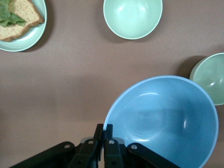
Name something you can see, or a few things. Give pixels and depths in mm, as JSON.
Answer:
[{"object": "green bowl", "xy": [210, 78], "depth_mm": 381}]

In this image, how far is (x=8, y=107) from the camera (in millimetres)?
428

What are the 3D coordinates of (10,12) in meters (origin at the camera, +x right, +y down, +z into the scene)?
(-0.263, -0.188, 0.345)

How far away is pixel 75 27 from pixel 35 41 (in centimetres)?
11.0

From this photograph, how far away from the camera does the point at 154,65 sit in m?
0.388

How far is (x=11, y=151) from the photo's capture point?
0.462 metres

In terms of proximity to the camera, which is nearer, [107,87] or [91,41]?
[91,41]

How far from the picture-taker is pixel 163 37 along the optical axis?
371 mm

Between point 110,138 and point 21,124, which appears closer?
point 110,138

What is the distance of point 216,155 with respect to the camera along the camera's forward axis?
1.435 feet

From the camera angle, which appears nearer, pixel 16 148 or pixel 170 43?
pixel 170 43

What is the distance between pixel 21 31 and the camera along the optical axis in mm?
355

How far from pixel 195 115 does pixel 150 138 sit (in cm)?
7.0

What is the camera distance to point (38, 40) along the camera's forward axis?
0.382 m

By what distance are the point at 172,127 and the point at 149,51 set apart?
0.245 meters

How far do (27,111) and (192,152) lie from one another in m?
0.454

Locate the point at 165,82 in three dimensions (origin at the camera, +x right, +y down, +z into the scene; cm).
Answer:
(6.3, -0.3, 16.3)

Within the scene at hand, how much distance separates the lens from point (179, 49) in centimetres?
37.6
